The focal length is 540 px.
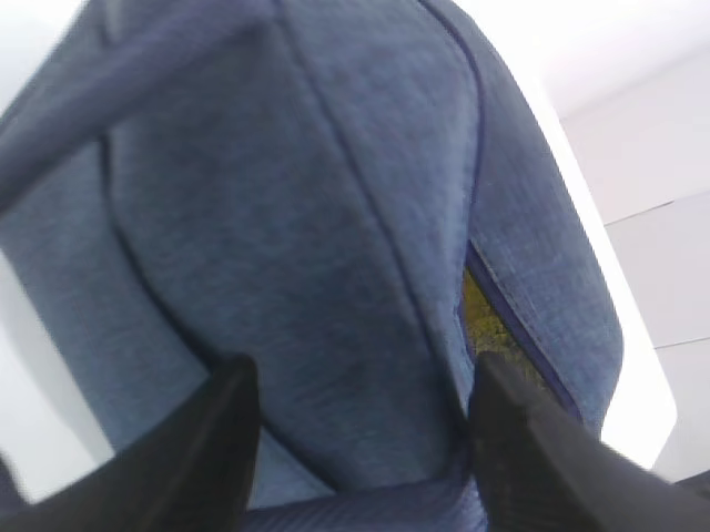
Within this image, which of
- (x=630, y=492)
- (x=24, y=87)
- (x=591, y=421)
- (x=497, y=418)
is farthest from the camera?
(x=24, y=87)

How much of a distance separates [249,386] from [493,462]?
4.8 cm

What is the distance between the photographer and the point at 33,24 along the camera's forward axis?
25.7 cm

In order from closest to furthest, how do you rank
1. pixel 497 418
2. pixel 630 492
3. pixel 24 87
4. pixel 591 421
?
pixel 630 492, pixel 497 418, pixel 591 421, pixel 24 87

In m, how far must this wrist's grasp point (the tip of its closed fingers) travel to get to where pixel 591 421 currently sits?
0.093

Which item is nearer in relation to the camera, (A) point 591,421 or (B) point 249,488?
(B) point 249,488

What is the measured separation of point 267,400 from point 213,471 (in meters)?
0.042

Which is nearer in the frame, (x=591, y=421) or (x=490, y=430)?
(x=490, y=430)

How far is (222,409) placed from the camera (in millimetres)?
92

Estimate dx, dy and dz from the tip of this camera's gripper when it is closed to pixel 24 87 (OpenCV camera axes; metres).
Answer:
(-0.148, -0.103, 0.123)

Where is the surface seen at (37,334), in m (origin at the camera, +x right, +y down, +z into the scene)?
(-0.128, 0.034, 0.221)

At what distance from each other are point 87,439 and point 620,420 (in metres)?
0.527

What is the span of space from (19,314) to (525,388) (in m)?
0.203

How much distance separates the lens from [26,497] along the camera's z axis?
0.666 feet

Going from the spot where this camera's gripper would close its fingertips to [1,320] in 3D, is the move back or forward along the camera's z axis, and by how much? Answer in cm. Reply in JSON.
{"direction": "forward", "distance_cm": 9.3}

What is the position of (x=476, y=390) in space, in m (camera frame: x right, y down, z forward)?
(0.024, 0.029, 0.110)

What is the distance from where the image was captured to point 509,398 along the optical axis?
9.4cm

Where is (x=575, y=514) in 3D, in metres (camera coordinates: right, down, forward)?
(0.027, 0.032, 0.067)

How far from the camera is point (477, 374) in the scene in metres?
0.109

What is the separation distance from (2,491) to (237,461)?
151 mm

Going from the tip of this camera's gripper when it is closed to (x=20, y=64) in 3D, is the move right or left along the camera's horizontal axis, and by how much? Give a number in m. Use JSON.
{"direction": "left", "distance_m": 0.153}

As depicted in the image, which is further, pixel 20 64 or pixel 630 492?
pixel 20 64

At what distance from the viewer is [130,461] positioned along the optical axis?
7.7 cm

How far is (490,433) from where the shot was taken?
10.2cm

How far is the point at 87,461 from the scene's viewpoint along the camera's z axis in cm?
22.1

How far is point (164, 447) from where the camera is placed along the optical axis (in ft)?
0.264
